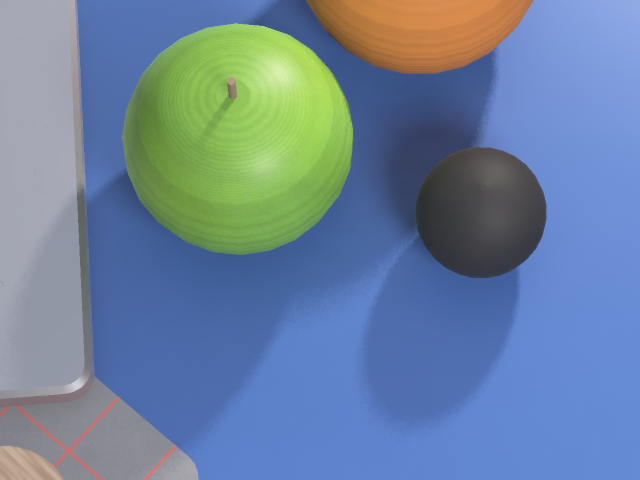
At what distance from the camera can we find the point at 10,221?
77.5cm

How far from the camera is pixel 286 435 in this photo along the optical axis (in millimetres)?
761

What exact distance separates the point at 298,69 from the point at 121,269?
9.1 centimetres

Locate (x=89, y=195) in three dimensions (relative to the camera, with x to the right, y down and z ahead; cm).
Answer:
(-7.2, -1.4, 79.1)

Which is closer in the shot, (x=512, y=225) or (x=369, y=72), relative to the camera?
(x=512, y=225)

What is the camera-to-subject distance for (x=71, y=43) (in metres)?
0.797

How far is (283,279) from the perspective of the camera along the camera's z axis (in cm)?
78.0

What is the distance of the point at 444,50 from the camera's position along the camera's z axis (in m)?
0.761

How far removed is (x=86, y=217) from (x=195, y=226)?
5.3cm

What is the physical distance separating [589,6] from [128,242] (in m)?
0.167

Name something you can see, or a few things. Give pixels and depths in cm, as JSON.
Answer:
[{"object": "ball", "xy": [481, 212], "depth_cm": 74.5}]

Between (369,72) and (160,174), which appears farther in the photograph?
(369,72)

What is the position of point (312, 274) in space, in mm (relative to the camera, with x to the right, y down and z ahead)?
(-2, 11, 780)

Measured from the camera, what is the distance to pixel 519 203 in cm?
74.8

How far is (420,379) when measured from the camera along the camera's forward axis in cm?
76.7

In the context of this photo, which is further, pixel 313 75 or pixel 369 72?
pixel 369 72

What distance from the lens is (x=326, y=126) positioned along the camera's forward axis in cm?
74.0

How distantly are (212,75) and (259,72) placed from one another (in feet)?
0.045
